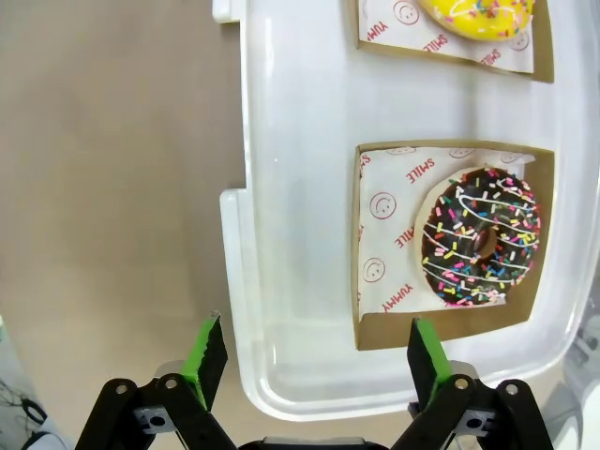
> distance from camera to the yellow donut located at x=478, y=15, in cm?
15.5 cm
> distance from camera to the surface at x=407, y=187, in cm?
21.3 cm
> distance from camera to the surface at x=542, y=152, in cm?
18.2 cm
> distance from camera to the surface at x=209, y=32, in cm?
18.4 cm
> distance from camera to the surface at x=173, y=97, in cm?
19.5 cm
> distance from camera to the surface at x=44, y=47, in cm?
17.4 cm
